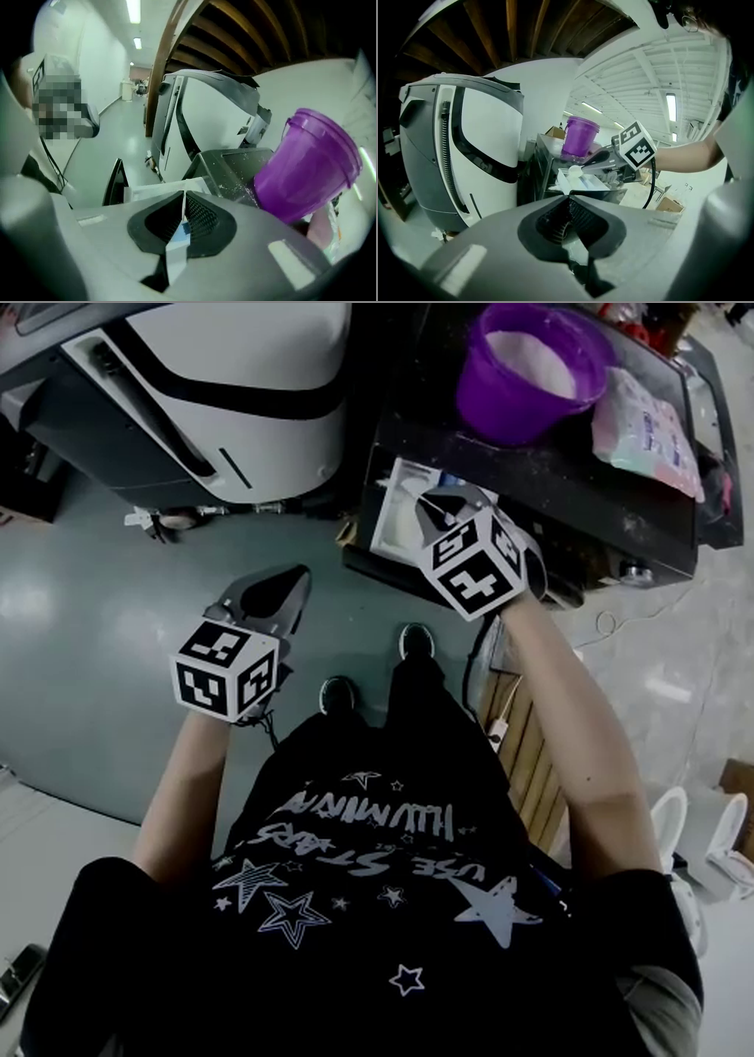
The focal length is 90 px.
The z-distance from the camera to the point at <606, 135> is 20.1 ft.
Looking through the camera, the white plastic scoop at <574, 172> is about 0.9 ft away.
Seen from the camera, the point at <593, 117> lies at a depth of 17.4 ft.
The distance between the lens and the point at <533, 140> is 3.9 ft.
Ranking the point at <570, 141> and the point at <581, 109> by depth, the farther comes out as the point at <581, 109>.
